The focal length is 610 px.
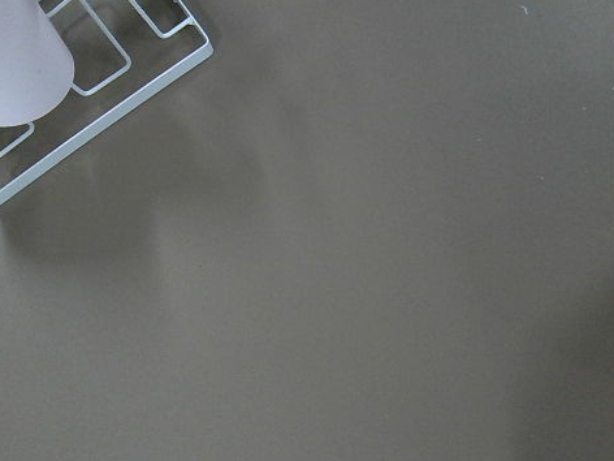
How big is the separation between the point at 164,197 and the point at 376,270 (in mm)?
161

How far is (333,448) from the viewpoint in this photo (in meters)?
0.382

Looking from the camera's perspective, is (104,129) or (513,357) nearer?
(513,357)

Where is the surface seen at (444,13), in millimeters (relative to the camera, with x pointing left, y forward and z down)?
(-100, 452, -158)

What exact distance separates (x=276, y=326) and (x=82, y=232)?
0.519ft

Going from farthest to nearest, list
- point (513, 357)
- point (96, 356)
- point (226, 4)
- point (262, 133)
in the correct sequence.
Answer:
1. point (226, 4)
2. point (262, 133)
3. point (96, 356)
4. point (513, 357)

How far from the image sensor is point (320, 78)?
1.471 ft

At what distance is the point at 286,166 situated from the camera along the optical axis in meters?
0.434

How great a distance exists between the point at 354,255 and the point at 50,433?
0.239m

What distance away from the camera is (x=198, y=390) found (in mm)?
400

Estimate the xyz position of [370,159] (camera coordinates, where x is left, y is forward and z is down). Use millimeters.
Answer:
(-44, 429, -50)

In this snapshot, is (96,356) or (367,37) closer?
(96,356)

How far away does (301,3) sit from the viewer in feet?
1.526

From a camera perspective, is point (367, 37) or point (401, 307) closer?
point (401, 307)

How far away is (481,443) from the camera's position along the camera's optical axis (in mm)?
375

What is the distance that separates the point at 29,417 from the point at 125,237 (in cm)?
13.9

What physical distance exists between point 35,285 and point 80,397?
3.44 inches

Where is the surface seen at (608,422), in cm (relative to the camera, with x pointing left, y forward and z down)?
(-18.6, 37.2, 11.9)

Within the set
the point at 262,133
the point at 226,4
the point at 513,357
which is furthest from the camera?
the point at 226,4

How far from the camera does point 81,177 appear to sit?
447 millimetres

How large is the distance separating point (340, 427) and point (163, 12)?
13.17 inches

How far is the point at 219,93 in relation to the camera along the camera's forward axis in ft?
1.486

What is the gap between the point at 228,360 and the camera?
15.87 inches
